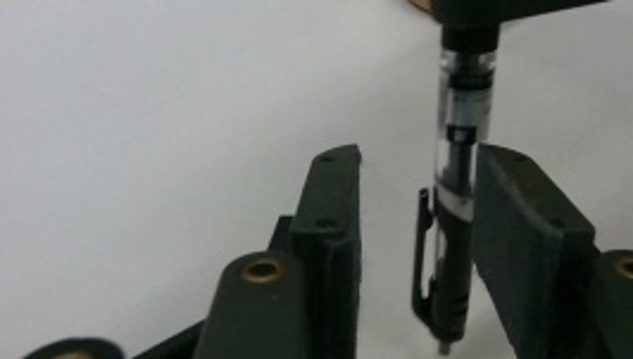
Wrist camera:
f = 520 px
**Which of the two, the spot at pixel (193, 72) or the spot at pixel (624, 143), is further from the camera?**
The spot at pixel (193, 72).

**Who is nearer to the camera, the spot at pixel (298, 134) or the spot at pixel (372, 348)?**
The spot at pixel (372, 348).

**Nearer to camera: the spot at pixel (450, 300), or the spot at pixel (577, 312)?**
The spot at pixel (577, 312).

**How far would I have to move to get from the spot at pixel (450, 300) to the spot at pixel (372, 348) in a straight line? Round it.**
2 inches.

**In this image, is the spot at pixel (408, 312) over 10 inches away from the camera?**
No.

